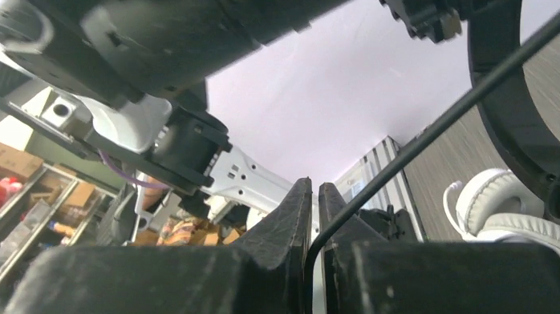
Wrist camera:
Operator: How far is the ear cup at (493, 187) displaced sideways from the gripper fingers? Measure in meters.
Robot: 0.20 meters to the right, more or less.
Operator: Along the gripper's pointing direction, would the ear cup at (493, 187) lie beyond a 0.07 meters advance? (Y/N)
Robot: Y
